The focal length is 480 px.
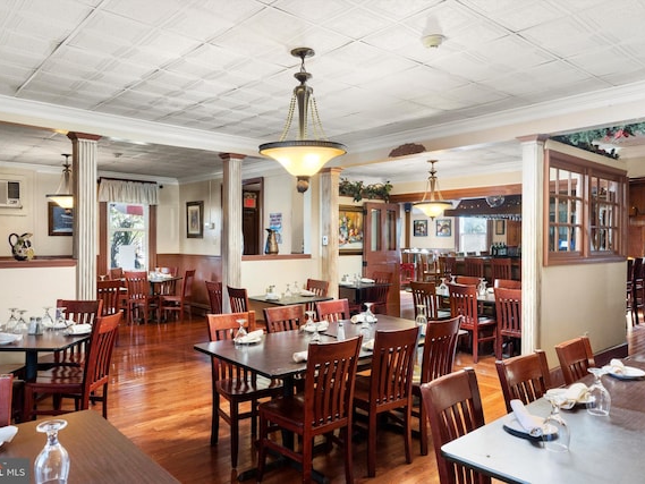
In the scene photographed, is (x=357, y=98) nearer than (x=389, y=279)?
Yes

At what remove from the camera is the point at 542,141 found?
4778 mm

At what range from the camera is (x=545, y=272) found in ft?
15.8

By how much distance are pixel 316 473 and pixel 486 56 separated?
3.01 meters

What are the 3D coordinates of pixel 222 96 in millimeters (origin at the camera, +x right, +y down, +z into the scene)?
(-926, -1344, 4449)

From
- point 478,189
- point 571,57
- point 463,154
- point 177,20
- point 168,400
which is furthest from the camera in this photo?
point 478,189

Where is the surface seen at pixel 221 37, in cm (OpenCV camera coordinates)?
(-67, -135, 317)

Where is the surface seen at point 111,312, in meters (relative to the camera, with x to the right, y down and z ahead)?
(-2.96, 0.99, 6.72)

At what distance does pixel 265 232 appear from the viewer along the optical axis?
28.7 ft

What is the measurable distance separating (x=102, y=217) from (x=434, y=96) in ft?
22.4

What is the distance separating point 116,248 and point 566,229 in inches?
303

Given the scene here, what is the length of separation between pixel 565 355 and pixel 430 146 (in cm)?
363

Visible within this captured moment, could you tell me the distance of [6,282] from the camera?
175 inches

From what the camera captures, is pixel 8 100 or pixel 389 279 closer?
pixel 8 100

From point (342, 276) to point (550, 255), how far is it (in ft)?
13.5

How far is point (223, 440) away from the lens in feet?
11.0

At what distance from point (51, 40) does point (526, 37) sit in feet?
10.3

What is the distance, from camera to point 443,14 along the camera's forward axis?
2830 mm

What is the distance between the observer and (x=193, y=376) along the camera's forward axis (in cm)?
487

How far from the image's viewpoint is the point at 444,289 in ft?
21.9

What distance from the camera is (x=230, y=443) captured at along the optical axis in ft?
10.4

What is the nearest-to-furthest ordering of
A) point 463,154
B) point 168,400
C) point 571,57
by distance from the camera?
1. point 571,57
2. point 168,400
3. point 463,154

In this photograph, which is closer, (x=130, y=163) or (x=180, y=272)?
(x=130, y=163)
